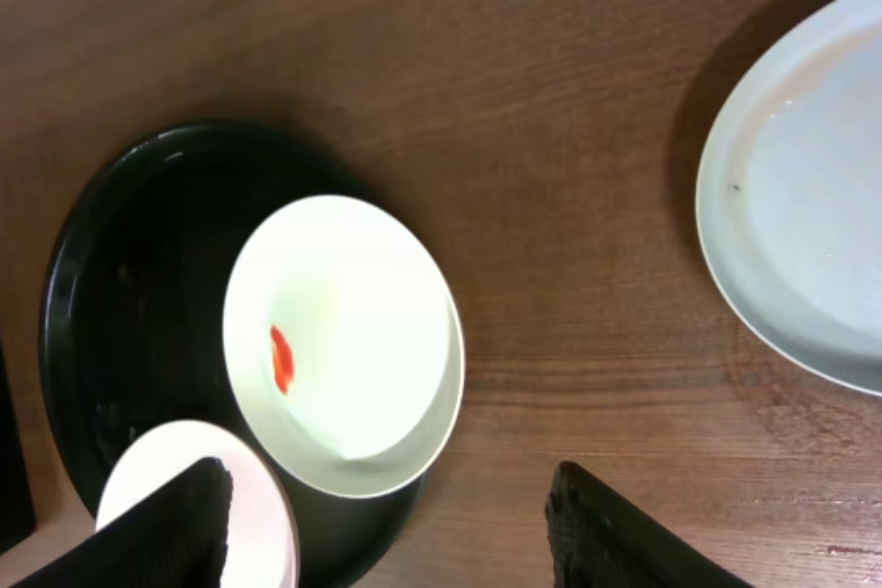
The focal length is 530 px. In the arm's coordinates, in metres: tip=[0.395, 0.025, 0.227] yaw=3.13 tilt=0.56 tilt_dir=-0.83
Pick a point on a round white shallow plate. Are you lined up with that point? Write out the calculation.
Round white shallow plate: at (806, 170)
Spot straight below the gripper: (544, 341)
Offset right in the image ≈ 0.123 m
Offset up in the image ≈ 0.090 m
Image right, in the arm's axes = (cos(yaw), sin(yaw)) = (cos(3.13), sin(3.13)) = (-1.000, 0.012)
Image up, in the arm's axes = (-sin(yaw), cos(yaw)) = (-0.012, -1.000)
Move = offset right × image right + offset up × image up = 0.123 × (-1.000, 0.012) + 0.090 × (-0.012, -1.000) = (-0.124, -0.089) m
Target = tip + move = (0.395, 0.025) + (-0.124, -0.089) = (0.271, -0.064) m
Distance to move = √((-0.124)² + (-0.089)²) = 0.153 m
Lined up (within 0.02 m)? 0.153 ≥ 0.02, so no
